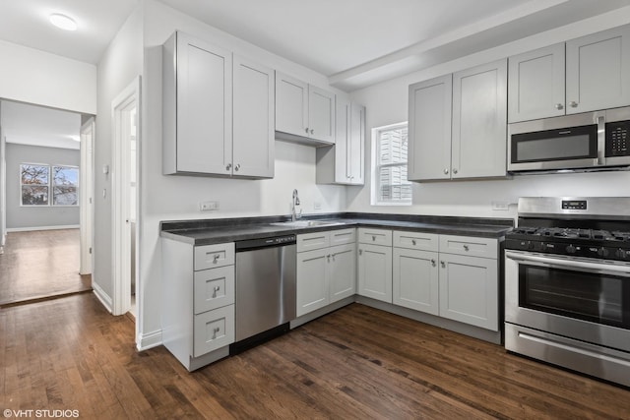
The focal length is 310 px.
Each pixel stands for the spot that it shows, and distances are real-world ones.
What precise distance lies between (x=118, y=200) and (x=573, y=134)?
13.3 ft

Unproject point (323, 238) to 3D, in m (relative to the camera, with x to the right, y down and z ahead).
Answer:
(0.08, 0.29, 3.12)

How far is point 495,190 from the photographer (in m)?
3.10

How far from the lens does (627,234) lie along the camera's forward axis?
224 cm

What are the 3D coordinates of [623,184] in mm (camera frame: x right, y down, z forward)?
(2440, -202, 2461)

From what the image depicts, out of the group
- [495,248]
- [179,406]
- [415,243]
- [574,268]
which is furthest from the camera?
[415,243]

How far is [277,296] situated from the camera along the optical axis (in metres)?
2.66

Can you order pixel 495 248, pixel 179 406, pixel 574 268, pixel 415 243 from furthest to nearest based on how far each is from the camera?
pixel 415 243 → pixel 495 248 → pixel 574 268 → pixel 179 406

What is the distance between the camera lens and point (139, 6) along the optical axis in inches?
101

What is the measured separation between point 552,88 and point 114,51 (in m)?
4.00

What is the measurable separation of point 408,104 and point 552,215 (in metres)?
1.86

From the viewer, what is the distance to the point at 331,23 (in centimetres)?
287

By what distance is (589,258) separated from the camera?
213 centimetres

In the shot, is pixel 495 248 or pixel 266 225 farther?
pixel 266 225

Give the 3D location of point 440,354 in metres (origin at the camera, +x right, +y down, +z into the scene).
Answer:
(0.98, 1.13, 2.43)

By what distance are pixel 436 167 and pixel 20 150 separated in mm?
11857

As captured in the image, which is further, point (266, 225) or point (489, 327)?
point (266, 225)

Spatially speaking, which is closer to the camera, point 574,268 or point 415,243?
point 574,268

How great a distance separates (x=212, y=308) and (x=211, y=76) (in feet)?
6.00

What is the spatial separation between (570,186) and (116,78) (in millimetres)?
4302

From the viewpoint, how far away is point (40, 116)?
611cm

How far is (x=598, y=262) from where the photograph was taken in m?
2.10

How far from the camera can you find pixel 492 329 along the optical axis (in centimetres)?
256
